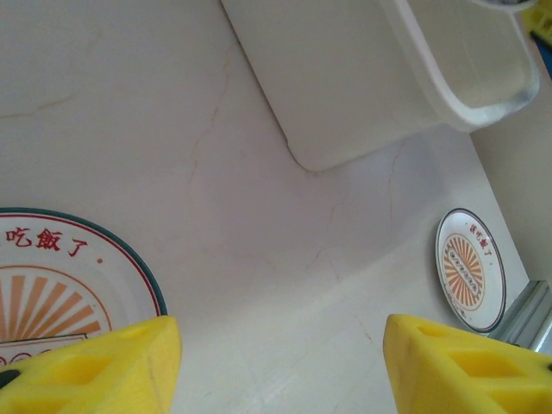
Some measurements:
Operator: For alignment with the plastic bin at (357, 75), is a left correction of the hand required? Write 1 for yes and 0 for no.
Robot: 0
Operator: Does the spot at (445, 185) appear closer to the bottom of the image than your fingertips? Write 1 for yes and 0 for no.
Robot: 0.
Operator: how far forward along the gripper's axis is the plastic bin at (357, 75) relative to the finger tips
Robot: Roughly 223 mm.
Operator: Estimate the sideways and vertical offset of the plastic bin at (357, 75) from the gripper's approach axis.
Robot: 62 mm to the right and 49 mm up.
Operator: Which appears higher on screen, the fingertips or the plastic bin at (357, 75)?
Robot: The plastic bin at (357, 75).
